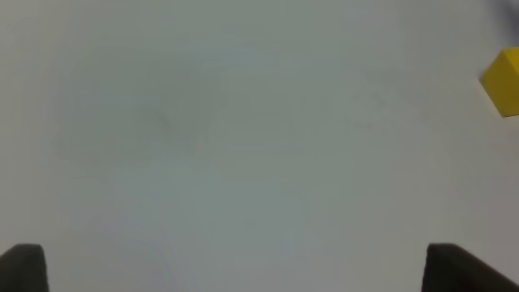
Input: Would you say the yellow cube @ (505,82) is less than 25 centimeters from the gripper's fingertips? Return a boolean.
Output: false
